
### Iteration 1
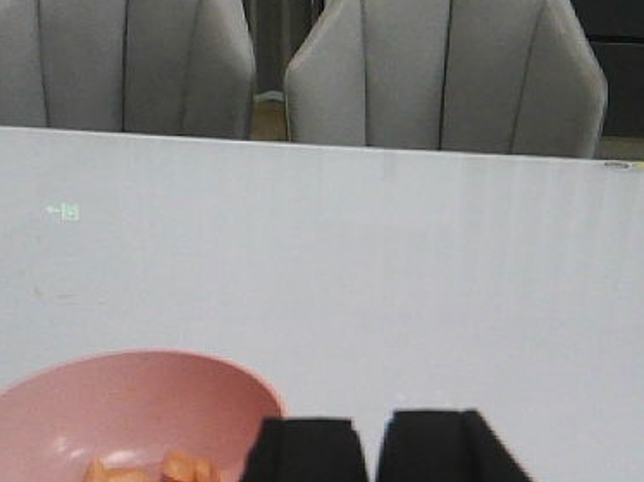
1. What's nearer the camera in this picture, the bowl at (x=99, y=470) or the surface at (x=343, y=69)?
The bowl at (x=99, y=470)
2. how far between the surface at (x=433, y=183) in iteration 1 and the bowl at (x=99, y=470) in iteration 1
501 mm

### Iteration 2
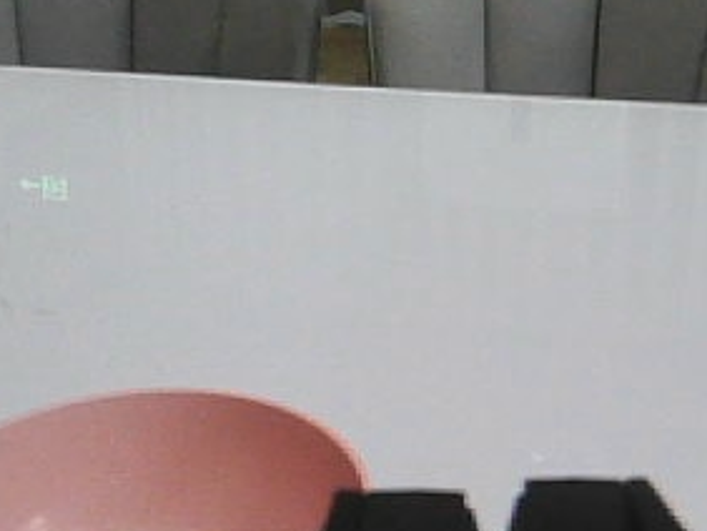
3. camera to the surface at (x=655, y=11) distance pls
1281 mm
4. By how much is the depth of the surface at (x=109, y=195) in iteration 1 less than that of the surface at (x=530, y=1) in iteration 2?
535 mm
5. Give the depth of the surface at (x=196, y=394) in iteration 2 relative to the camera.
412 mm
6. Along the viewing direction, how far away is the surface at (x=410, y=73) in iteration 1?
1326 mm
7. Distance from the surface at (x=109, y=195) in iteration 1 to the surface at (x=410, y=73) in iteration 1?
682 mm
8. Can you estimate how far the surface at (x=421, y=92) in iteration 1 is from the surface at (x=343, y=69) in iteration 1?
133 mm
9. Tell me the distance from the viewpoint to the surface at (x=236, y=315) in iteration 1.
564 mm
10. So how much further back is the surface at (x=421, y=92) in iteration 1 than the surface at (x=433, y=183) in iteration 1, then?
518 mm
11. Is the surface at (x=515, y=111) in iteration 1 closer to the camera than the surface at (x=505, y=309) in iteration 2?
No
